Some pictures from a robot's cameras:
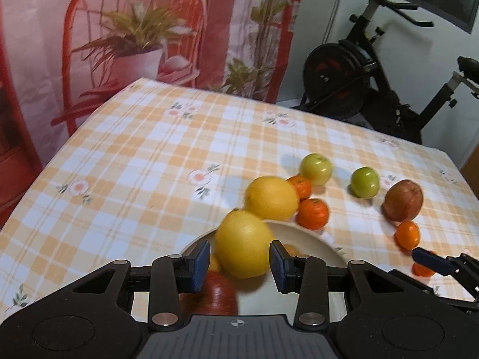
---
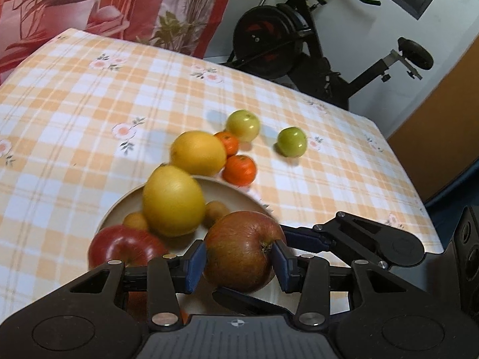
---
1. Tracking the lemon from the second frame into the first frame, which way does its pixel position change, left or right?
right
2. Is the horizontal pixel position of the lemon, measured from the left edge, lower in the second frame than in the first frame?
yes
